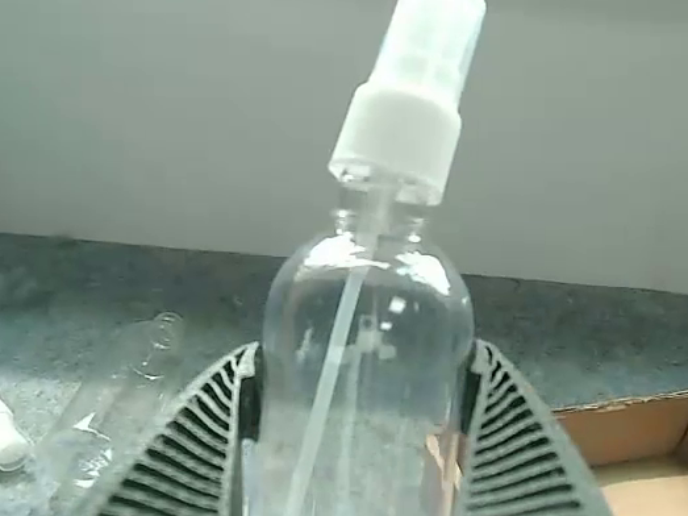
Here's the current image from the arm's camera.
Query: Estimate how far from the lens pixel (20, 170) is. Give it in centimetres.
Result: 48.3 cm
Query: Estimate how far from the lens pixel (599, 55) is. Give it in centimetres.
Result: 39.7 cm
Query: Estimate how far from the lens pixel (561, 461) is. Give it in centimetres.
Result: 8.8 cm
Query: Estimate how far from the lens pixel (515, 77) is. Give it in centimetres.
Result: 41.0 cm
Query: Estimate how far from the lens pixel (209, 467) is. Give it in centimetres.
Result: 9.1 cm
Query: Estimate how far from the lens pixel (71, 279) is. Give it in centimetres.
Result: 45.6 cm
